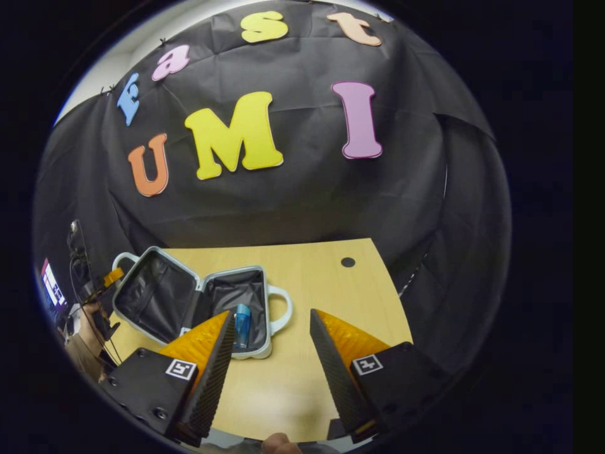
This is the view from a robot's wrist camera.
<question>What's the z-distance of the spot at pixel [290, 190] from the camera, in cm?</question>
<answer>I'd estimate 74.9 cm.</answer>
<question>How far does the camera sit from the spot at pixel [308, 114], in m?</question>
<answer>I'd estimate 0.603 m.</answer>
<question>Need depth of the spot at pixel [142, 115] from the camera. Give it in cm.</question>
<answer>It's roughly 57.4 cm from the lens.</answer>
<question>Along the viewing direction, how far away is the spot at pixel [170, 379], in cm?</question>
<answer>Approximately 4.7 cm.</answer>
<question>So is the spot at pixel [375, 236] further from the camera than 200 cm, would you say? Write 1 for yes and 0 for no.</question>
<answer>0</answer>
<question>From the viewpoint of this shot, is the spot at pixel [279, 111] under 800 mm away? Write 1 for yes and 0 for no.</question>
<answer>1</answer>
